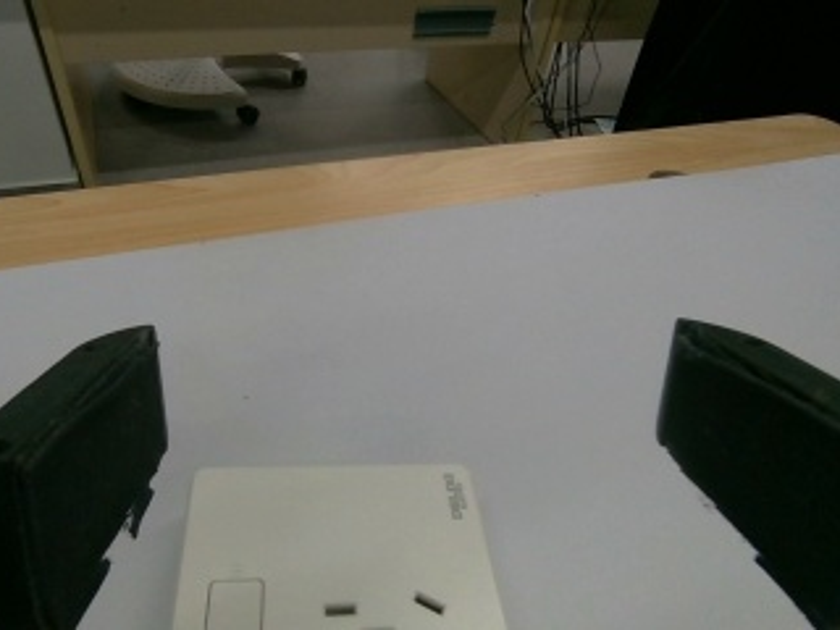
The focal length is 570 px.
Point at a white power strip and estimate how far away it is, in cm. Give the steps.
Position in the image: (342, 549)
Edge pixels: (185, 547), (486, 547)
Size in the image = 486 - 185 = 301 px
Real size ≈ 8.4 cm
Depth = focal length × real size / size in the image = 570 × 8.4 / 301 = 15.9 cm
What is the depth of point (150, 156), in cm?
151.8
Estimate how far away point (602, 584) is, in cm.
17.9
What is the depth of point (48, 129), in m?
1.153
